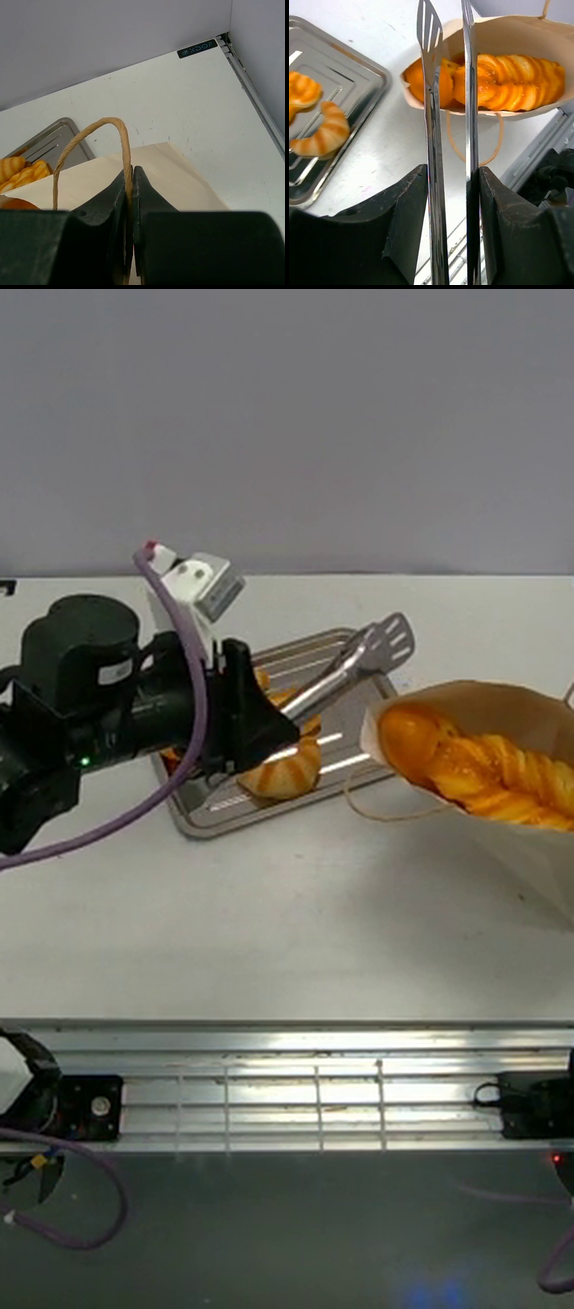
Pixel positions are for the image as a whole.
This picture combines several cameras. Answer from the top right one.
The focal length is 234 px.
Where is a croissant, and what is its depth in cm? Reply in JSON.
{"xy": [320, 138], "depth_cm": 42.2}
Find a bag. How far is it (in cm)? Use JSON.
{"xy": [510, 83], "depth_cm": 38.4}
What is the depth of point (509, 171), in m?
0.609
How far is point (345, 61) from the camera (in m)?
0.517
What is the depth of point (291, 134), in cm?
44.0
